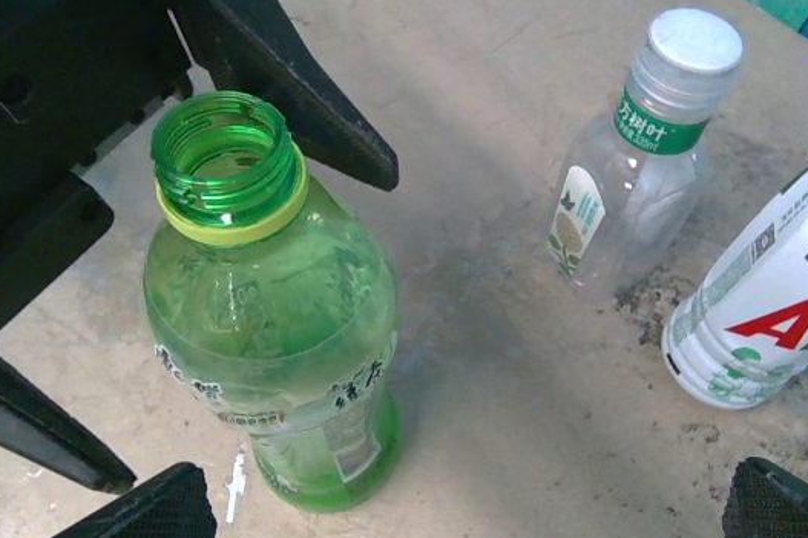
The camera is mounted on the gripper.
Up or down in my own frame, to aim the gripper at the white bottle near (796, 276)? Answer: Down.
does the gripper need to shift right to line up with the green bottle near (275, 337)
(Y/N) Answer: N
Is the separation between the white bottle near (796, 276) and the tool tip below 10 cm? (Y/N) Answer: N
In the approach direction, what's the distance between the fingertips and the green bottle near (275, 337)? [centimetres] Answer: 5.3 cm.
